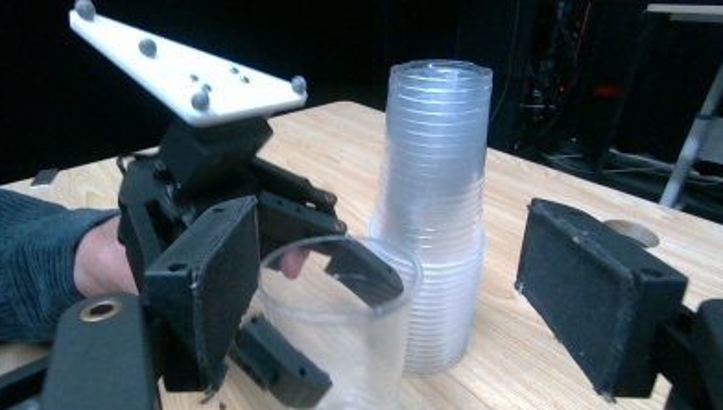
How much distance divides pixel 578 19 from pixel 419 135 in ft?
6.917

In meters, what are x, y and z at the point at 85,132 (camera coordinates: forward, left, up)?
(0.835, 0.589, 0.156)

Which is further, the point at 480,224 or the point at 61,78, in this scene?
the point at 61,78

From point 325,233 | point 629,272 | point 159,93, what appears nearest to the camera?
point 629,272

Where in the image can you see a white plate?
(181, 69)

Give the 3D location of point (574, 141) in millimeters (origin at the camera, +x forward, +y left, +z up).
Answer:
(2109, -1106, 331)

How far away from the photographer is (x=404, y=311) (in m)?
0.152

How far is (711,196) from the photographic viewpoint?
1.652 m

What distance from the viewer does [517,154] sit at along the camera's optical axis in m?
1.839

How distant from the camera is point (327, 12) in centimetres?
126.3

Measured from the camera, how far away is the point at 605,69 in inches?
73.72

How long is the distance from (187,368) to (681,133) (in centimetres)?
231.1

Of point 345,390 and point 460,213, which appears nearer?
point 345,390

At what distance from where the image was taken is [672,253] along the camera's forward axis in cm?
37.0

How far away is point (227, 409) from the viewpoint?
9.27 inches

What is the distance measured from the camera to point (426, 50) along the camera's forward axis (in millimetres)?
1687

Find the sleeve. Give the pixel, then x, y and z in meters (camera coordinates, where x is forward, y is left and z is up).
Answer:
(17, 253), at (0.222, 0.197, -0.028)

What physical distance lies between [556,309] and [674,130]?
2252 mm

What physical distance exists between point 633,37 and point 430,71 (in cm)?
204.7
